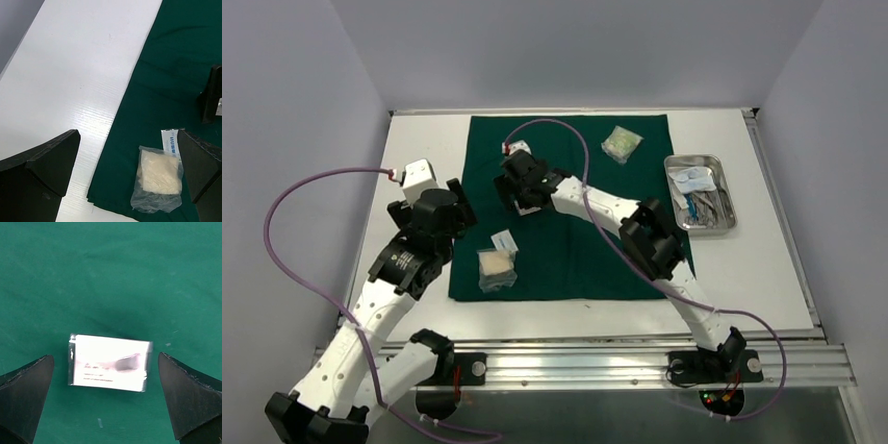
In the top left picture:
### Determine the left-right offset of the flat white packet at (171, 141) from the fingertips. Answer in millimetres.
77 mm right

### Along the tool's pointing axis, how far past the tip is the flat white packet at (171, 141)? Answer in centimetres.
roughly 9.8 cm

